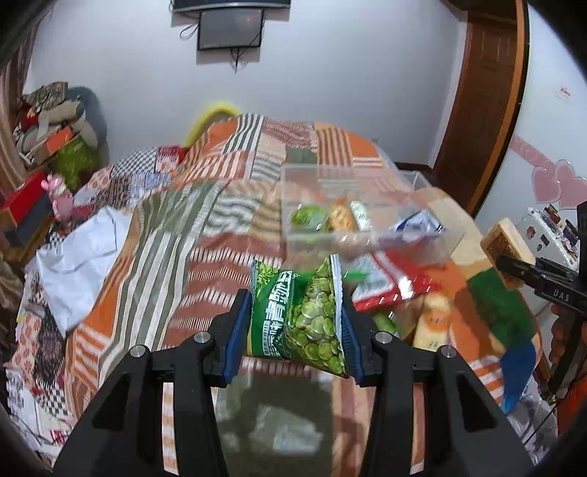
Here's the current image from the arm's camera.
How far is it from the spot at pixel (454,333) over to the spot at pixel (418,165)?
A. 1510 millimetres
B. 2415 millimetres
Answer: B. 2415 millimetres
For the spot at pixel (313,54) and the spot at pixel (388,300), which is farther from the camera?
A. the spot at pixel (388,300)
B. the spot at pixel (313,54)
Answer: B. the spot at pixel (313,54)
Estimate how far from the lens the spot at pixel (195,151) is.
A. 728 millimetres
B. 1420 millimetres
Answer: A. 728 millimetres
